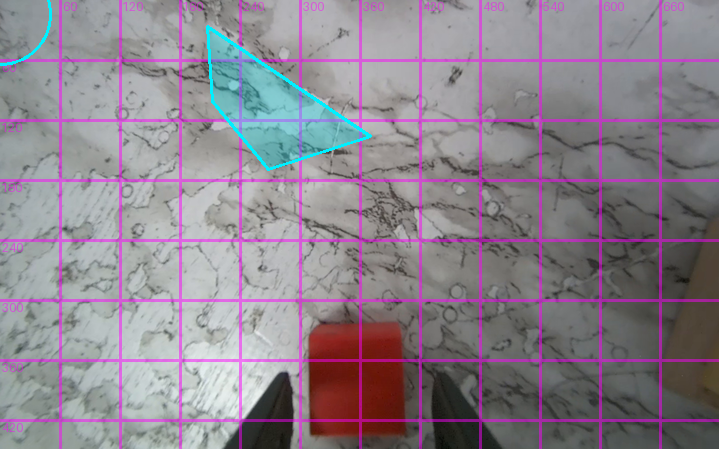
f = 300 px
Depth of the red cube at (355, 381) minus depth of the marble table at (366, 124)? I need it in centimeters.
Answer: about -2.7cm
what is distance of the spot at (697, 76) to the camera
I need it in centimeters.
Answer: about 11.2cm
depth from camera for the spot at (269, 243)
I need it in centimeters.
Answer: about 11.7cm
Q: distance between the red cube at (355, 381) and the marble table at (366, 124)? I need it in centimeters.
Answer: about 8.6cm
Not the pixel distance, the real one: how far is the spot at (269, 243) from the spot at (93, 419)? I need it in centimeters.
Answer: about 8.9cm
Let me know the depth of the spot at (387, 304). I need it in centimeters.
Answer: about 11.2cm
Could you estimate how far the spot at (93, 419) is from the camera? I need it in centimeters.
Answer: about 11.5cm
